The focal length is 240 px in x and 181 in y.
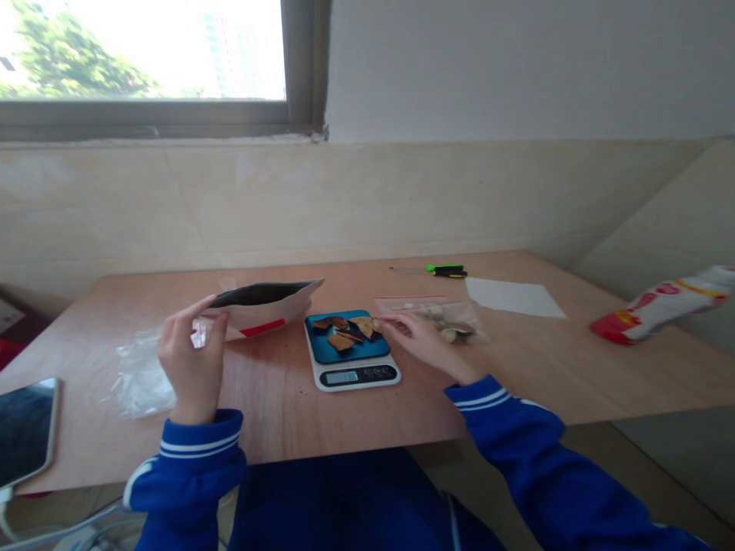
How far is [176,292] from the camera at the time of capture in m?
0.504

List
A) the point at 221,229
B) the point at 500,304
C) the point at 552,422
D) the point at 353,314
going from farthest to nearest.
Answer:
the point at 500,304
the point at 221,229
the point at 353,314
the point at 552,422

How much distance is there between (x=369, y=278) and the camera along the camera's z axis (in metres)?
0.635

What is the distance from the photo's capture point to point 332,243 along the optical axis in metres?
0.645

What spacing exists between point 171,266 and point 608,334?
3.123ft

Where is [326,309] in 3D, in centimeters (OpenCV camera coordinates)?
(-9.1, 9.9, 53.0)

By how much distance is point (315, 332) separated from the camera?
1.424 feet

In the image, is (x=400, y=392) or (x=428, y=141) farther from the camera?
(x=428, y=141)

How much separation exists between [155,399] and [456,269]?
0.712 metres

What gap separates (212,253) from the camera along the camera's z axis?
565mm

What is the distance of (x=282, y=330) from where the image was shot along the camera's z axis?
0.453 metres

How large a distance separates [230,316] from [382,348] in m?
0.263

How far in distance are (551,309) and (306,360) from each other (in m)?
0.540

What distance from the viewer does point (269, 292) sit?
410 millimetres

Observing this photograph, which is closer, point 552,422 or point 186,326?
point 186,326

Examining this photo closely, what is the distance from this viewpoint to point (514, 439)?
28.2cm

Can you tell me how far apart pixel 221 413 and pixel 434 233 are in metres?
0.664

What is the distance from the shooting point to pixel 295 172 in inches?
19.47

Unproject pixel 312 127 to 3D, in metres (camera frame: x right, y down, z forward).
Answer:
(-0.103, -0.367, 0.449)

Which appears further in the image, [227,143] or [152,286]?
[152,286]

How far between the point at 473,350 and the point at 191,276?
2.226 feet

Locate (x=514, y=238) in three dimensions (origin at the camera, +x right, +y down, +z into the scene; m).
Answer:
(0.379, -0.132, 0.770)

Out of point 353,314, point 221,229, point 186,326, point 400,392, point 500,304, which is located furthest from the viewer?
point 500,304
